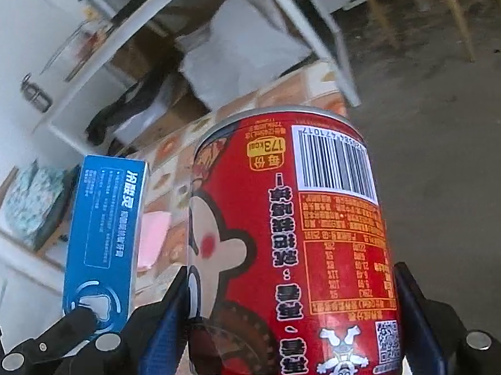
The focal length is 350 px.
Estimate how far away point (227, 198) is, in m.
0.089
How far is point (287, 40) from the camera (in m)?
1.526
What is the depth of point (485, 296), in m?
0.622
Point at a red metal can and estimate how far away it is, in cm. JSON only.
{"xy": [296, 353], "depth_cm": 7.1}
